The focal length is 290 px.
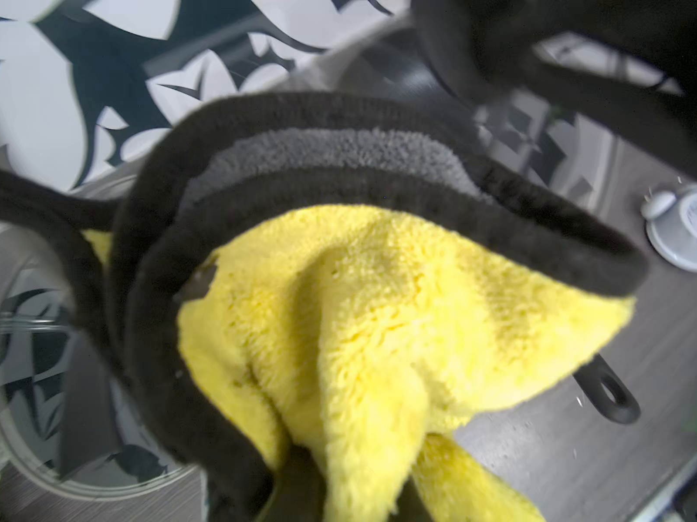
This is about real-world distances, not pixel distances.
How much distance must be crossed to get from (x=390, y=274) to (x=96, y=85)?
53.1 cm

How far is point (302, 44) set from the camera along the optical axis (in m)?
0.503

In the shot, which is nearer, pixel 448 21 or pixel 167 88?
pixel 448 21

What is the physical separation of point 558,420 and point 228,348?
414 millimetres

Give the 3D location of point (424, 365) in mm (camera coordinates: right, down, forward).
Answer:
(16, 20, 63)

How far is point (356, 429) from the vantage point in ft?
0.198

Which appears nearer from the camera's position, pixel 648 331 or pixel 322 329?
pixel 322 329

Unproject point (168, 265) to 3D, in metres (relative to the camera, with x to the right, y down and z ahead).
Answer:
(-0.041, 0.001, 0.065)

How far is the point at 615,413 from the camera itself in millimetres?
234

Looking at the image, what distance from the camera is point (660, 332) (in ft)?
1.226

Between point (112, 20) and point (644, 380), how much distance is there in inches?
30.14

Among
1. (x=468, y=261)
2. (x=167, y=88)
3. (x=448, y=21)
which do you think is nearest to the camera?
(x=468, y=261)

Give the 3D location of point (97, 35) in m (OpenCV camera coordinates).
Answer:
(-0.315, -0.264, 0.346)

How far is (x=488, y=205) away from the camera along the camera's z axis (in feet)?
0.202

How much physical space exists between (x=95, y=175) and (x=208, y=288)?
22.40 inches

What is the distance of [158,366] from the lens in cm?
6.7

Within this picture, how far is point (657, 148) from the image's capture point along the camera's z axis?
0.254 ft

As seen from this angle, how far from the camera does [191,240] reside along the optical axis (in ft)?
0.210

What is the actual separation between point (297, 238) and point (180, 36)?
1.629 feet

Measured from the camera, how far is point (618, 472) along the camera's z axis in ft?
1.093

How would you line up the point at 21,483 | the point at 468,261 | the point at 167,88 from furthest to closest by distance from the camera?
1. the point at 167,88
2. the point at 21,483
3. the point at 468,261

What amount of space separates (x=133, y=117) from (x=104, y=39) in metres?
0.103
